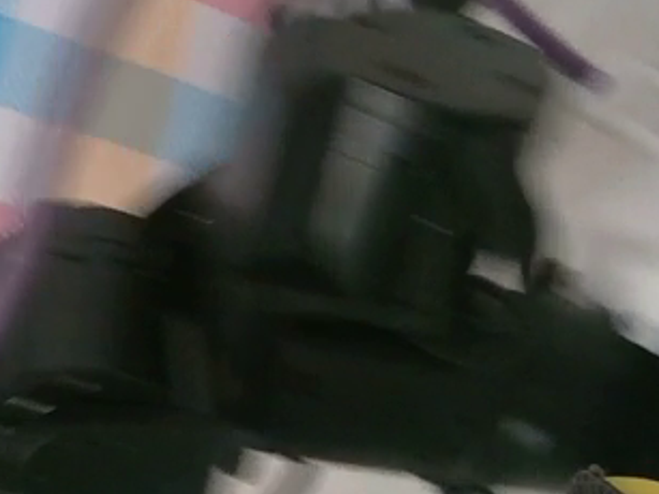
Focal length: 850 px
Which object, the surface at (132, 138) or the surface at (391, 407), has more distance to the camera? Answer: The surface at (132, 138).
The surface at (408, 361): more than 5 inches from the lens or not? Answer: Yes.
Estimate, in the real 3D scene, the distance from the surface at (421, 202) to the surface at (524, 480). Say it as you would aloud. Answer: Four inches.
What's the z-distance of the surface at (359, 248) from the camera? Say it as you would aloud. Answer: Seven inches.
Compare the surface at (421, 202) with the surface at (524, 480): which one is closer to the camera? Answer: The surface at (421, 202).
Guess how far the surface at (464, 200) is from the lens. Say it as you would aloud. Answer: Seven inches.
Determine the distance from the surface at (132, 138) to the surface at (359, 248). Say it as you would aloud. Answer: Twenty-seven inches.
